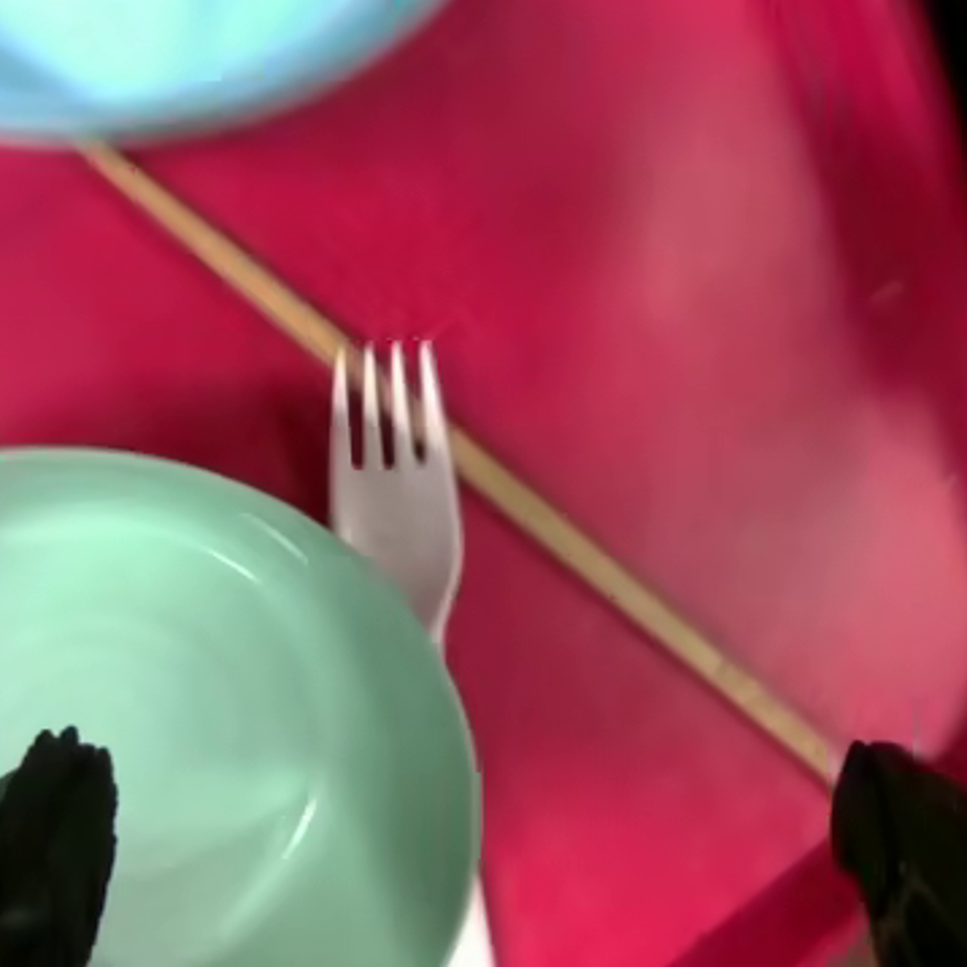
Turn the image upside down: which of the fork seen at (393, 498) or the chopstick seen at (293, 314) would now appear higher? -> The fork
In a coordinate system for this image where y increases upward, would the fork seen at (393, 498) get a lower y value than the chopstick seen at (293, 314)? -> Yes
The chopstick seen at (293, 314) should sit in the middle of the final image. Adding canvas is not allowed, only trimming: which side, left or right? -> Right
